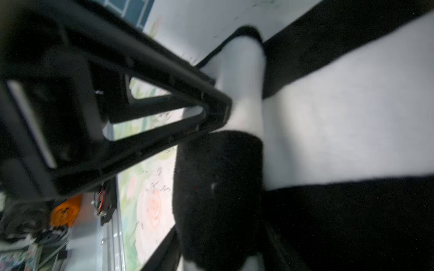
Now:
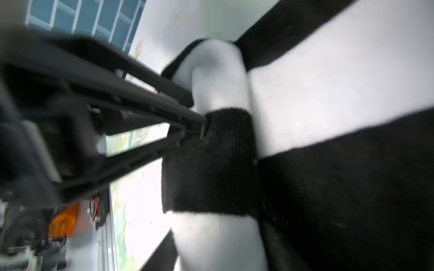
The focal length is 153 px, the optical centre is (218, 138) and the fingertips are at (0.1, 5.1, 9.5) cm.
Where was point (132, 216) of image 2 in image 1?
[144, 218]
